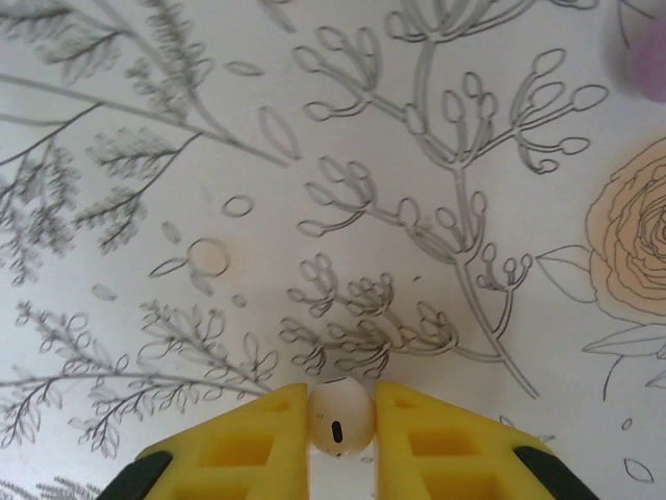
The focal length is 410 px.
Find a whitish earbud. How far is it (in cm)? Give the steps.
Pixel: (340, 408)
Endpoints: (341, 377), (341, 455)
Apparent span = 455 - 377 = 78 px
True span: about 1.6 cm
Depth = focal length * true span / apparent span = 410 * 1.6 / 78 = 8.4 cm
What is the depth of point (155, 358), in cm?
9.9
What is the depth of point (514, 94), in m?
0.073
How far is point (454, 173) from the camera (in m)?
0.078
